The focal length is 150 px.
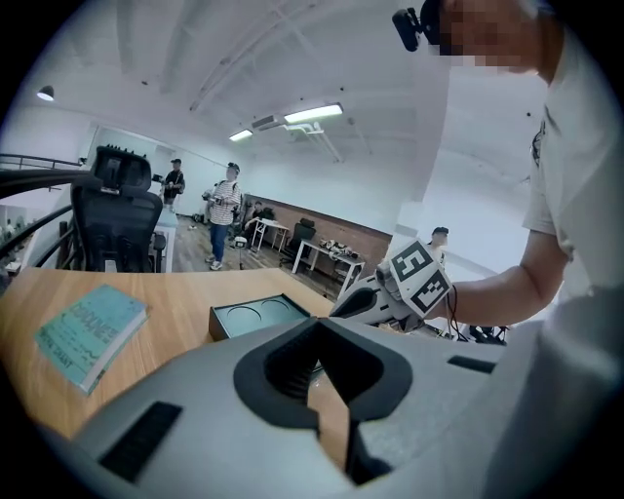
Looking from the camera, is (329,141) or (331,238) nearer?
(329,141)

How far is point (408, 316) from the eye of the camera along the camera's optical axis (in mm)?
170

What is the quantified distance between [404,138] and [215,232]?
3.683 m

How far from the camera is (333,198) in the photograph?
3.349m

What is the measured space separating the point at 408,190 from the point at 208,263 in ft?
12.574

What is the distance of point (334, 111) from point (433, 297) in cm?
265.8

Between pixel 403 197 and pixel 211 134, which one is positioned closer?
pixel 403 197

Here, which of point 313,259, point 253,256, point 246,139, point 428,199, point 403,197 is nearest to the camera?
point 428,199

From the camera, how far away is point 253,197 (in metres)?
4.909

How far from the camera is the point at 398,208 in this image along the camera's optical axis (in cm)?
265.2

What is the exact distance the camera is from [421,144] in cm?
102.3

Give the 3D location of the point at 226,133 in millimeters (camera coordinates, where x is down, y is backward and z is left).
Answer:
(-3961, -3916, 3021)

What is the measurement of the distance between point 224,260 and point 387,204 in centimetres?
330.0

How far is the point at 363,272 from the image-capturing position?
3042 mm

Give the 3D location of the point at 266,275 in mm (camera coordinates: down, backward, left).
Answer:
(152, -758, 251)

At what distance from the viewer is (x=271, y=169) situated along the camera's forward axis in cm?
444.6

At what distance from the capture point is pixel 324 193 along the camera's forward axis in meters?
3.476
